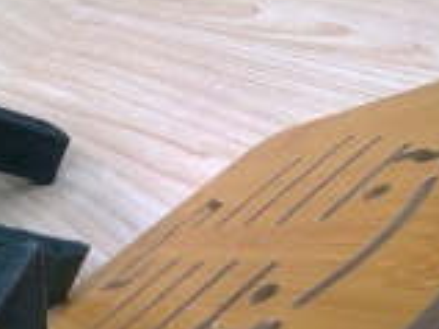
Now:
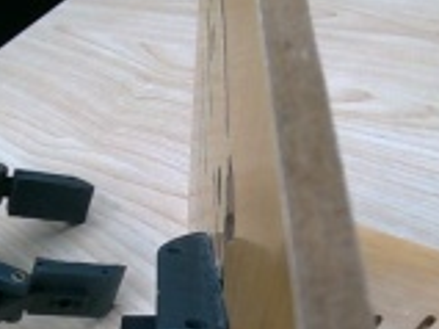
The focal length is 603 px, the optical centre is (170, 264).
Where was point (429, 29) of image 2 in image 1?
out of view
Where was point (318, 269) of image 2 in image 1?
moved
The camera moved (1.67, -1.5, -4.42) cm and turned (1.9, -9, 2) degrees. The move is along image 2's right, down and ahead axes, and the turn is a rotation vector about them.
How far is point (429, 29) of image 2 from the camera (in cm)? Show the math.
Same point in image 1: out of view, so can't triangulate
Depth: about 31.5 cm
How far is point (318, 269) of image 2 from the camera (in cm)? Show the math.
Same point in image 1: it moved, so can't triangulate
Depth: about 5.5 cm
